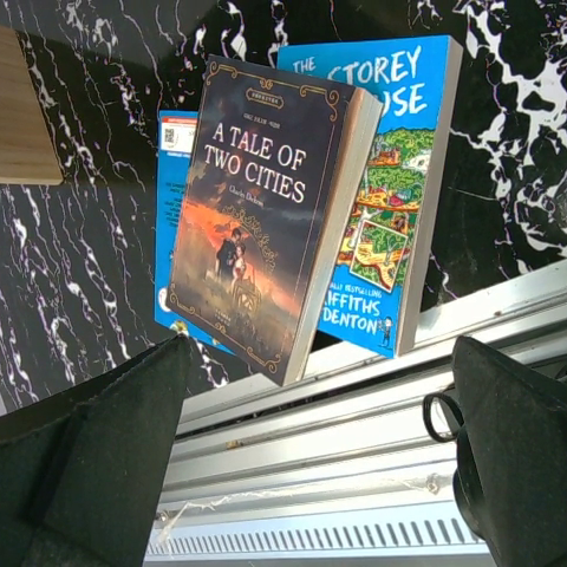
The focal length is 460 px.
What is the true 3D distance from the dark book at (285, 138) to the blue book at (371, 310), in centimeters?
roughly 12.7 cm
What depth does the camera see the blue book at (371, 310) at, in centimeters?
It's roughly 31.1 cm from the lens.
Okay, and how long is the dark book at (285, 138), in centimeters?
Estimated 20.5 cm.
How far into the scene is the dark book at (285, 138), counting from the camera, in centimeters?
Somewhere near 30.3 cm.
